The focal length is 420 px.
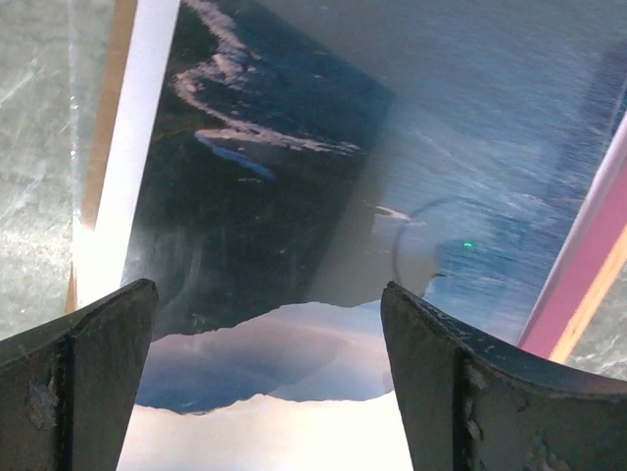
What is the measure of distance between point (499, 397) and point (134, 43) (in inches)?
7.61

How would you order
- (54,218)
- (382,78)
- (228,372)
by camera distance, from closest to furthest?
(54,218) → (382,78) → (228,372)

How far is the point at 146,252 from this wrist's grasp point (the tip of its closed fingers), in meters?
0.094

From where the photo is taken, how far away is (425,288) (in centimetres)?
26.9

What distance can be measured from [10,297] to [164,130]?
11.4 centimetres

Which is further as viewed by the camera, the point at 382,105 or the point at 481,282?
the point at 481,282

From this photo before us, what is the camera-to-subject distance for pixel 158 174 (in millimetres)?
202

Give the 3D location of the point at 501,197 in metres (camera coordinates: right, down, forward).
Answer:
(0.114, -0.023, 0.265)

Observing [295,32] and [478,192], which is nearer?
[295,32]

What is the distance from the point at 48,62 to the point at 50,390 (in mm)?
158

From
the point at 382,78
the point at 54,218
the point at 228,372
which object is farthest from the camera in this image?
the point at 228,372

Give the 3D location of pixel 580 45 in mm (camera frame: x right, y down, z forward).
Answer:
(151, -108, 250)

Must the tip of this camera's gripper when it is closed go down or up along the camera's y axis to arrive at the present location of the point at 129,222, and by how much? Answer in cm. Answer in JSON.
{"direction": "up", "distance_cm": 2.5}

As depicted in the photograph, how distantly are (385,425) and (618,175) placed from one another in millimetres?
226

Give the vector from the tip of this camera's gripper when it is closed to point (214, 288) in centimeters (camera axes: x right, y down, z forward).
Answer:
(-3.8, 1.1, 7.9)

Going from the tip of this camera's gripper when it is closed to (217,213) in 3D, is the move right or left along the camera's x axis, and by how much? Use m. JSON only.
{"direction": "left", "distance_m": 0.033}

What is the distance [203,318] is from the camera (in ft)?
0.758

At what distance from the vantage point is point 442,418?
9.3 centimetres

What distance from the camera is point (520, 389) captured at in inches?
2.53

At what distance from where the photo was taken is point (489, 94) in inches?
9.53

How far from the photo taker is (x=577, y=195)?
11.12 inches

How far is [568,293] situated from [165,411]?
26.8 centimetres

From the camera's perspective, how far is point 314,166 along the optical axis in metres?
0.224

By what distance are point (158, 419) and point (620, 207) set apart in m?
0.325

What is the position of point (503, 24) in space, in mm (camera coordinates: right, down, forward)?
(101, -113, 232)

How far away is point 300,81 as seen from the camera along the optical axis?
0.687 feet

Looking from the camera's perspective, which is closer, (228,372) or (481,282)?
(228,372)
